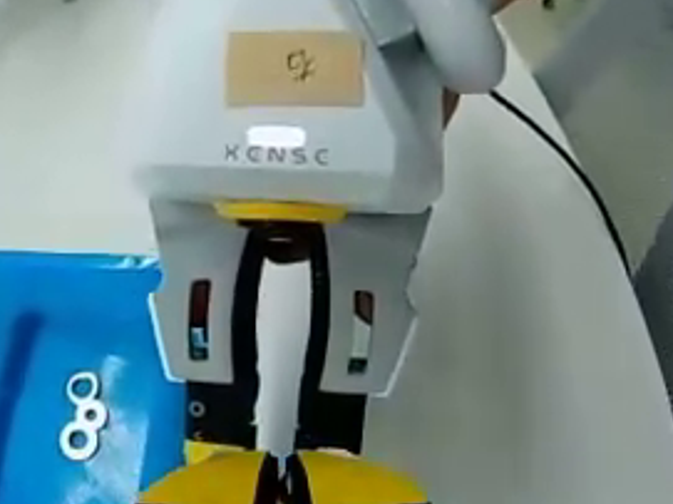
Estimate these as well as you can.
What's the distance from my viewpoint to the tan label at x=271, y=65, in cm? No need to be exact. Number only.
10
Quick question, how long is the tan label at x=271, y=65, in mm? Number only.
25
